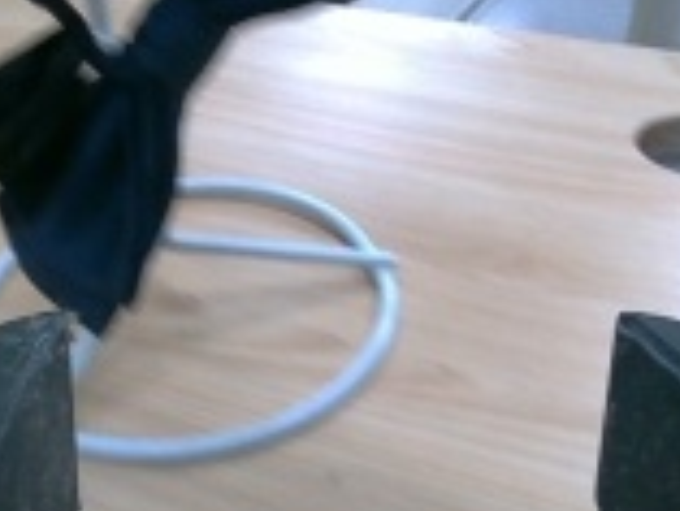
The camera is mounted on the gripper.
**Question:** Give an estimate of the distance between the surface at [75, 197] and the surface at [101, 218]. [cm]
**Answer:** 0.7 cm.

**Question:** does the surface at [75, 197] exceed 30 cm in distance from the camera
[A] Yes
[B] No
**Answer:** [B]

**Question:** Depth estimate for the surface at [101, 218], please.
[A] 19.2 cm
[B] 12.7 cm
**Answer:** [A]

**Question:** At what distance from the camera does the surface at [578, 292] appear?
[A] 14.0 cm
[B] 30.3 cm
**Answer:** [B]

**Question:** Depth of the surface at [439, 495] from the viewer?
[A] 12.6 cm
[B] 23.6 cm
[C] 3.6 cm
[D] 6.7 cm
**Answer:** [B]

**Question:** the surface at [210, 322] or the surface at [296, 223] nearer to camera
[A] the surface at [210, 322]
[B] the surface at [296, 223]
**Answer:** [A]

